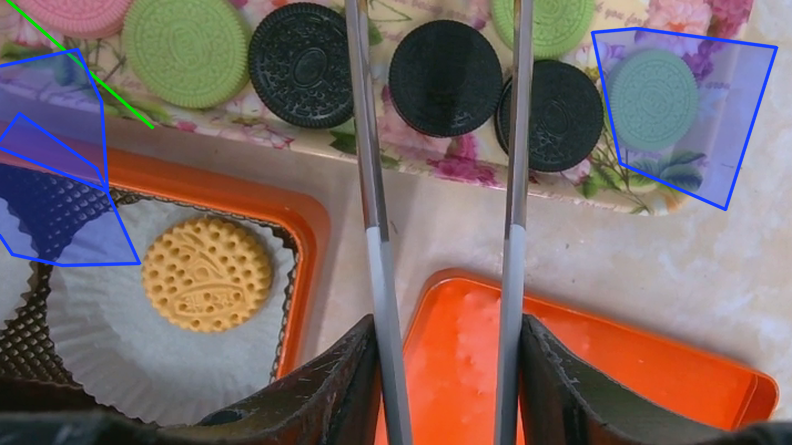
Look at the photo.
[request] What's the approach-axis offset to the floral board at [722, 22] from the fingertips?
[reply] approx. 13.8 cm
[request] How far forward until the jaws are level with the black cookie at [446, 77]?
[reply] approx. 9.9 cm
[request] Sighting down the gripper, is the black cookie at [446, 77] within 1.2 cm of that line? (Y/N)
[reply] N
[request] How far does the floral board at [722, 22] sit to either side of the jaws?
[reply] right 12.0 cm
